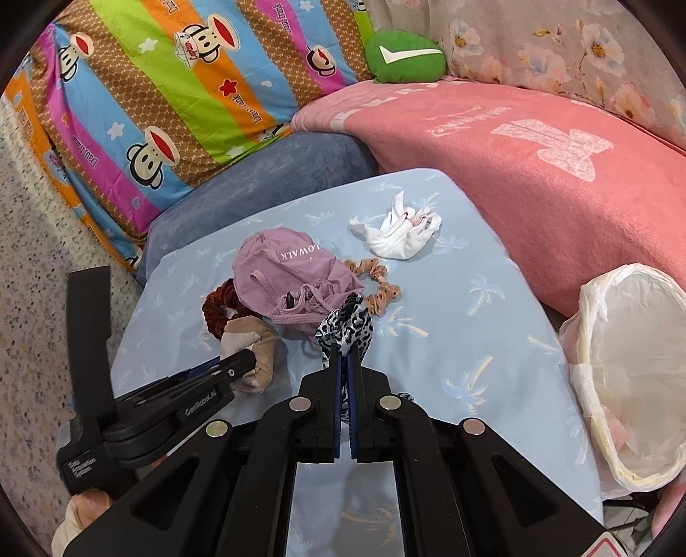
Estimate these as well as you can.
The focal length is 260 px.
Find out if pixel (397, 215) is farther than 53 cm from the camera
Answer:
Nope
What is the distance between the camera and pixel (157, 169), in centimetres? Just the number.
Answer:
68.2
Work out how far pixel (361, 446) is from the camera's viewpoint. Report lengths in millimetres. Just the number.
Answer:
65
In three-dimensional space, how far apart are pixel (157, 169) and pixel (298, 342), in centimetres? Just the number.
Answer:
86.6
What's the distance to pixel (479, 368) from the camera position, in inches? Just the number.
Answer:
7.7
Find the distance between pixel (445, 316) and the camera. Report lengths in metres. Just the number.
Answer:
0.238
